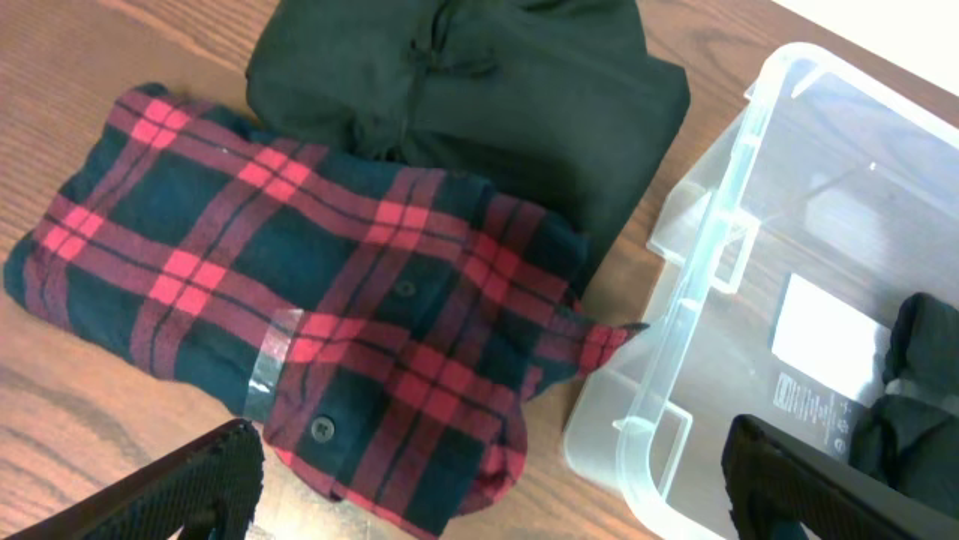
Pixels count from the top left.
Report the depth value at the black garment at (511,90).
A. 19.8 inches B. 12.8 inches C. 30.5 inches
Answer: B.
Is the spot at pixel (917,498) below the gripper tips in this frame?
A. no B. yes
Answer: B.
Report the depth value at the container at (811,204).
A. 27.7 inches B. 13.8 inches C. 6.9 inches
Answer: B.
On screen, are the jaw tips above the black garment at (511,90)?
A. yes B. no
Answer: B.
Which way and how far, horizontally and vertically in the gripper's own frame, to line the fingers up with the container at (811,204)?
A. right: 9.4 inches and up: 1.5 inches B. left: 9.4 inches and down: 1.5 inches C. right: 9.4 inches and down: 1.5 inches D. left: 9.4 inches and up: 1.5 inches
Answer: C.
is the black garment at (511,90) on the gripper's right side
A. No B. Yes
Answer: B.
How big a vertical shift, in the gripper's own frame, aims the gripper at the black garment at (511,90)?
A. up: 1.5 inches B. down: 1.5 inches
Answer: A.
